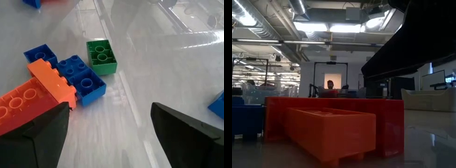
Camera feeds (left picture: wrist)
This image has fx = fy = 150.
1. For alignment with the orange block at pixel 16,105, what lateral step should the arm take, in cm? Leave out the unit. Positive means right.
-9.0
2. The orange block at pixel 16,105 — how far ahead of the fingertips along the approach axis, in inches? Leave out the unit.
1.5
